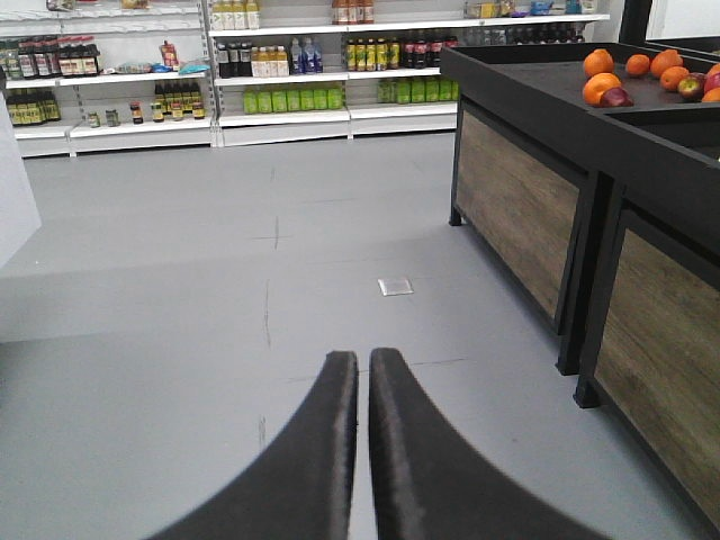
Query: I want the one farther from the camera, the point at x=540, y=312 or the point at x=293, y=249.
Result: point at x=293, y=249
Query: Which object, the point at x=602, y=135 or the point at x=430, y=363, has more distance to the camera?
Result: point at x=430, y=363
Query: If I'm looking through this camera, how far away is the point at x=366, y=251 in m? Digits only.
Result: 2.34
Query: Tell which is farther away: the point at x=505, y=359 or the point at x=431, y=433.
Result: point at x=505, y=359
